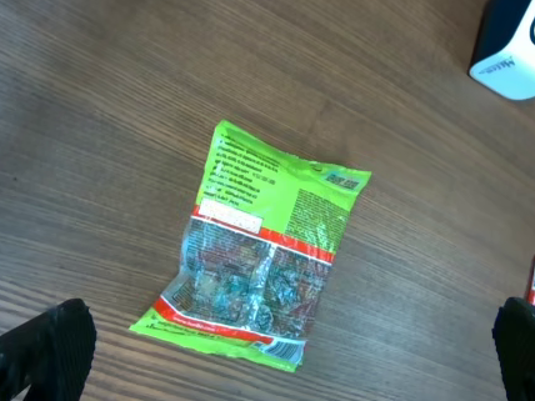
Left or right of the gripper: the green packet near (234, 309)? left
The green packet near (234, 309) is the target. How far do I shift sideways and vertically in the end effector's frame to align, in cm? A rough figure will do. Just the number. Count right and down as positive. (-4, 14)
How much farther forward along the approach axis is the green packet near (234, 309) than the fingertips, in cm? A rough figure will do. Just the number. 15
